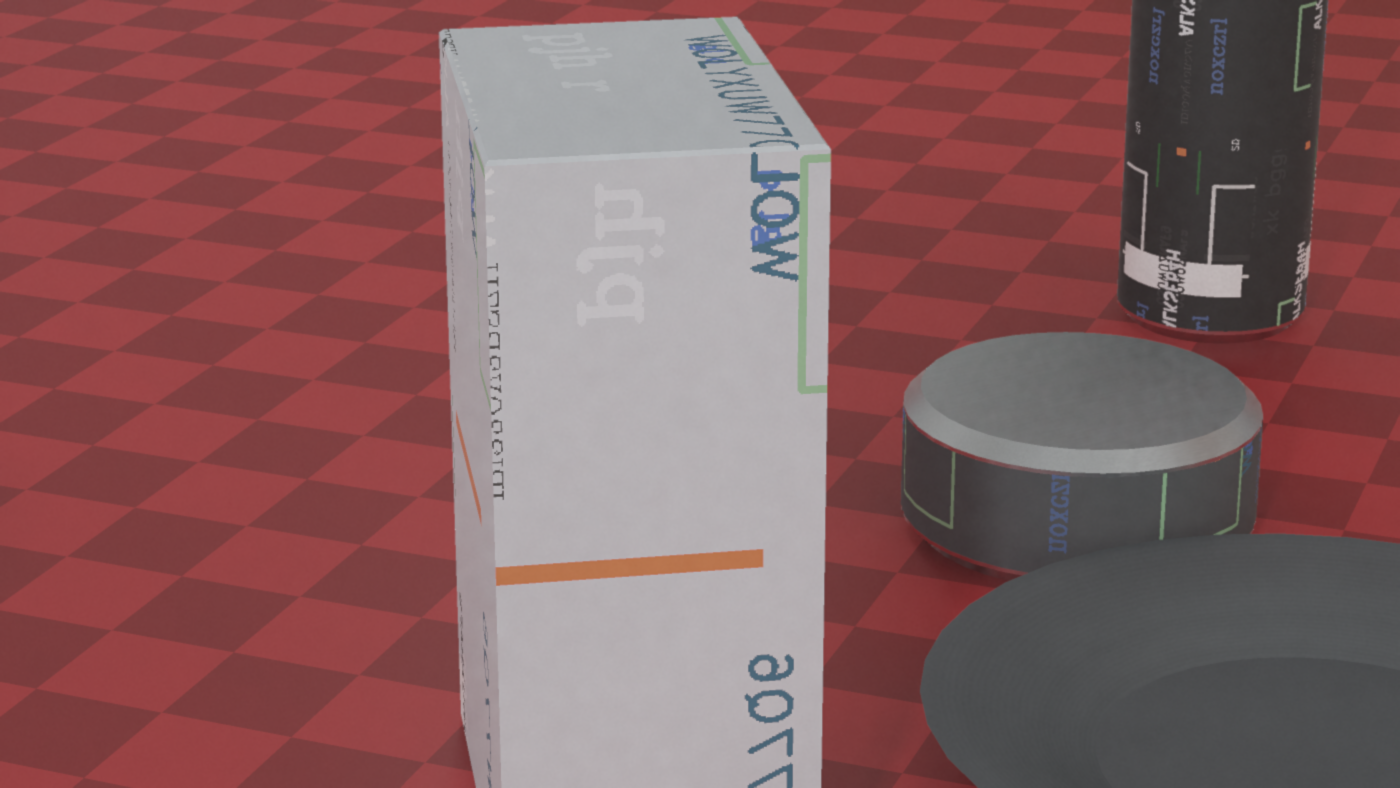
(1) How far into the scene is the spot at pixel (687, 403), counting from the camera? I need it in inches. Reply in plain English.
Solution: The spot at pixel (687, 403) lies at roughly 21.4 inches from the camera.
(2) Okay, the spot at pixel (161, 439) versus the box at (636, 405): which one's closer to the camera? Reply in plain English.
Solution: In the comparison between the spot at pixel (161, 439) and the box at (636, 405), the closer to the camera is the box at (636, 405).
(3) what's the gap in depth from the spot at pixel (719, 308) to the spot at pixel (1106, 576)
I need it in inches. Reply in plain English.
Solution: How much farther the spot at pixel (1106, 576) is than the spot at pixel (719, 308) from the camera: 5.8 inches.
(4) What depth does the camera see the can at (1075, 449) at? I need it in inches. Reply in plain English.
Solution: The range from the camera to the can at (1075, 449) is 27.7 inches.
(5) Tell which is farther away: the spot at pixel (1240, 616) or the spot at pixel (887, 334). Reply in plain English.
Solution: As for the spot at pixel (1240, 616) and the spot at pixel (887, 334), the farther away is the spot at pixel (887, 334).
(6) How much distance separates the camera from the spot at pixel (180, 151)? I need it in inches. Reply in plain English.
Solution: The spot at pixel (180, 151) lies at roughly 40.9 inches from the camera.
